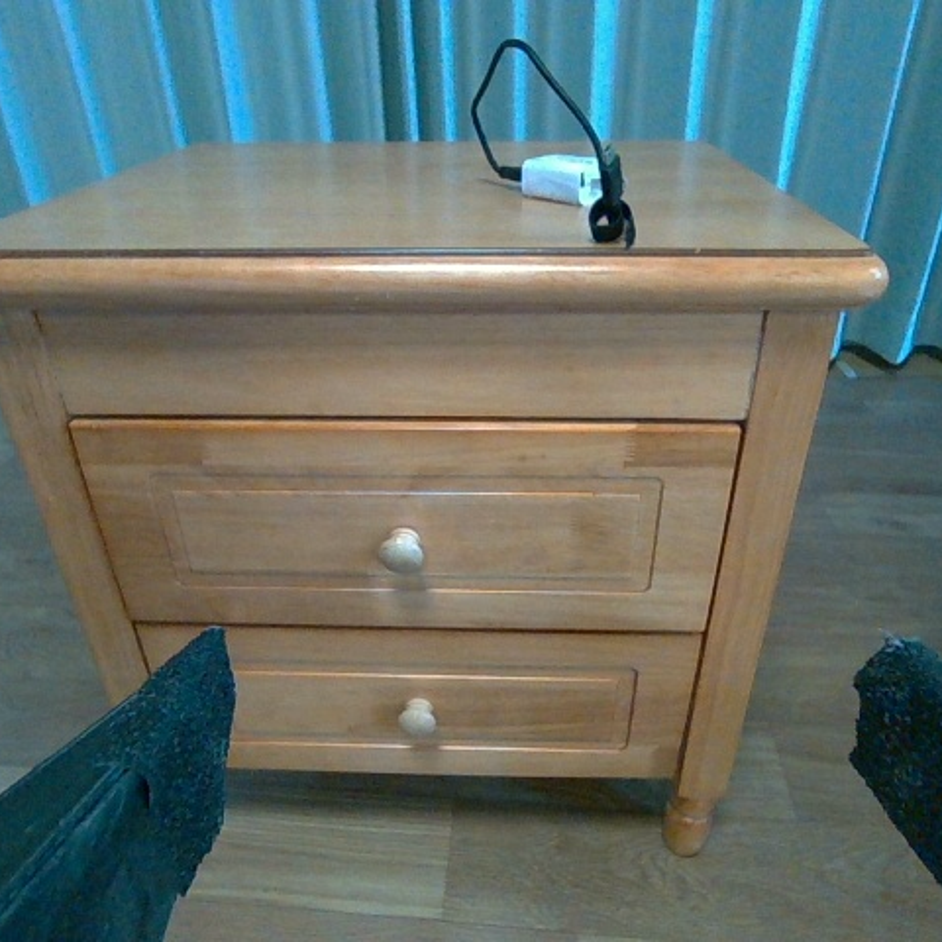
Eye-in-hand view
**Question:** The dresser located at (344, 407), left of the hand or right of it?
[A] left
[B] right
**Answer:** A

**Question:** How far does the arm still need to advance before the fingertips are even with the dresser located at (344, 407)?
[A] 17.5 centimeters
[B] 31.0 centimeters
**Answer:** B

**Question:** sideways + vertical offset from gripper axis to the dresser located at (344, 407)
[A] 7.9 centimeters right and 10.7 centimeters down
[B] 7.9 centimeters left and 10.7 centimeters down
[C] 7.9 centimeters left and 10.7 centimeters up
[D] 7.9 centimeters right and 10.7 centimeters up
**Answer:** B

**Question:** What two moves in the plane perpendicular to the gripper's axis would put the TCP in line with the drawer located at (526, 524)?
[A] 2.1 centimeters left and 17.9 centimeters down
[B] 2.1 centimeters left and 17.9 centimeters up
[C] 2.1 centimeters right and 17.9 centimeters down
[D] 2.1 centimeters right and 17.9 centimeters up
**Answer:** C

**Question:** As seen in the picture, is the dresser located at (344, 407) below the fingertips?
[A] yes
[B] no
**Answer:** B

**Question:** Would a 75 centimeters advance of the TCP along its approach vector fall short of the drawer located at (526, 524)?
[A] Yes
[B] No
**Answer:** B

